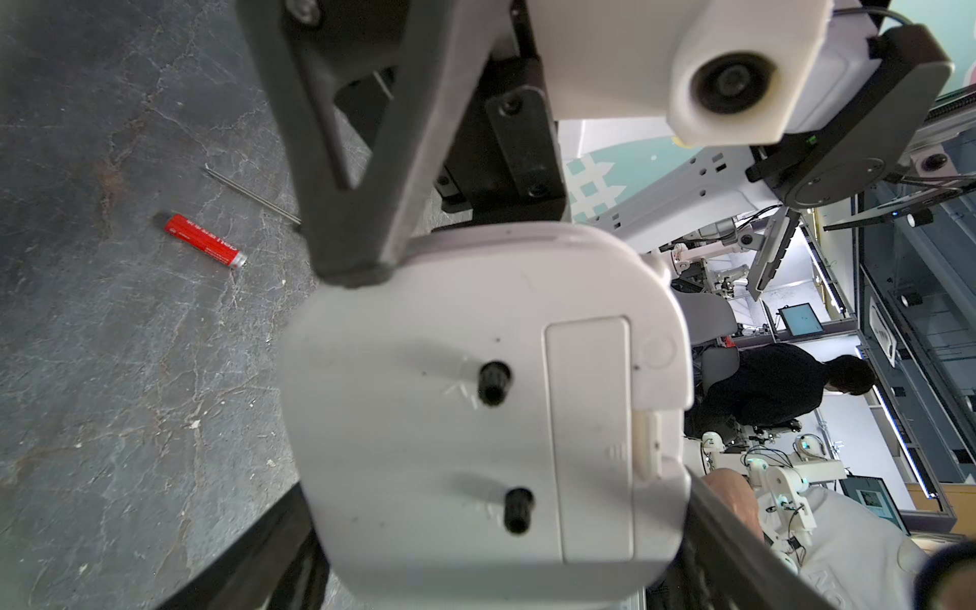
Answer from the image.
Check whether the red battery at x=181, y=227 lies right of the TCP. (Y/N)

N

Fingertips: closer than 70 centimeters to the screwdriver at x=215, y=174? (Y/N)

Y

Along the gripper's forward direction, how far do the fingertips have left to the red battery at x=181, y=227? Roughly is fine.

16 centimeters

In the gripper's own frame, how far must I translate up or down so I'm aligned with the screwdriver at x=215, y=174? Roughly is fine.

5 centimeters up

